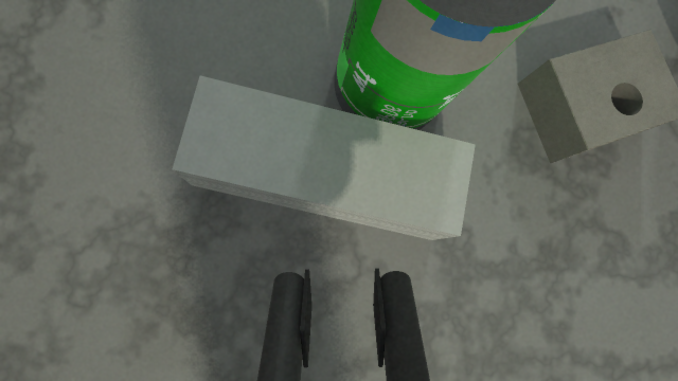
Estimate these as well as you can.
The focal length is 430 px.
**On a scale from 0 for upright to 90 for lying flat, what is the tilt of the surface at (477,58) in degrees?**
0

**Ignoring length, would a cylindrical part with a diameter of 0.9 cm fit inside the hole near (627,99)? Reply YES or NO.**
YES.

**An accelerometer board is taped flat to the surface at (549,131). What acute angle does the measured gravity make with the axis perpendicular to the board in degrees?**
90

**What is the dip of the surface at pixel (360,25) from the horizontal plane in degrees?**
90

